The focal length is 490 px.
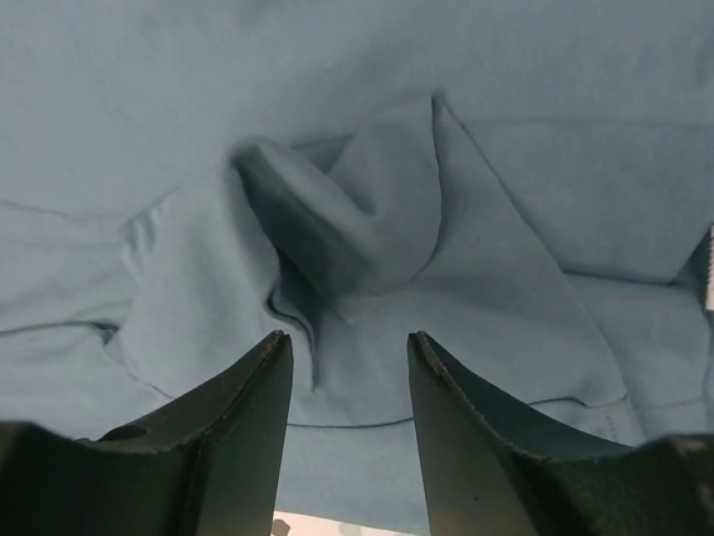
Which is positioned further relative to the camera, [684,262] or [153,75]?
[153,75]

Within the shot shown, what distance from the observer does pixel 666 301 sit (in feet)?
0.520

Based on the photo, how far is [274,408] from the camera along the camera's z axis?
0.115 meters

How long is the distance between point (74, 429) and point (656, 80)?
33.4cm

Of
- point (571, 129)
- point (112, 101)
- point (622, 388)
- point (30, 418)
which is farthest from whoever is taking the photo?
point (30, 418)

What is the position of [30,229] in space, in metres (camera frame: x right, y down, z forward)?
(-0.160, -0.019, 0.236)

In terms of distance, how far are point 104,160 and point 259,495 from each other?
0.554 ft

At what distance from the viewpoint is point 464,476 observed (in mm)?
75

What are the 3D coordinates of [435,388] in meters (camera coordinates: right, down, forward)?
(0.016, 0.025, 0.100)

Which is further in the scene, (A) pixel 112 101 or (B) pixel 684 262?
(A) pixel 112 101

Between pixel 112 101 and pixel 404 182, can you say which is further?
pixel 112 101

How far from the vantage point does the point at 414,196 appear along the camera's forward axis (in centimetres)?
16.8

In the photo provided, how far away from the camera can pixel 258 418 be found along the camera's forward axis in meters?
0.096

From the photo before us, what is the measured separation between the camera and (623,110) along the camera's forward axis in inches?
5.64

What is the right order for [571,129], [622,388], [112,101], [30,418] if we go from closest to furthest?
1. [571,129]
2. [622,388]
3. [112,101]
4. [30,418]

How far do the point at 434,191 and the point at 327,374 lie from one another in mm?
91

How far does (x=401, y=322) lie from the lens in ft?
0.632

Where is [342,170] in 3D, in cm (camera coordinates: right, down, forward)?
(-0.5, -3.4, 17.3)

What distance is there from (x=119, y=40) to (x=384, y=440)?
196mm

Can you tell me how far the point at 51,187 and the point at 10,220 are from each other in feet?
0.117

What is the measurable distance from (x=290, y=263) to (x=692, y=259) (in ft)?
0.434

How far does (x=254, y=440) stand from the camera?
9.3 cm

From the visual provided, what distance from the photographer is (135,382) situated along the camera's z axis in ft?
0.837
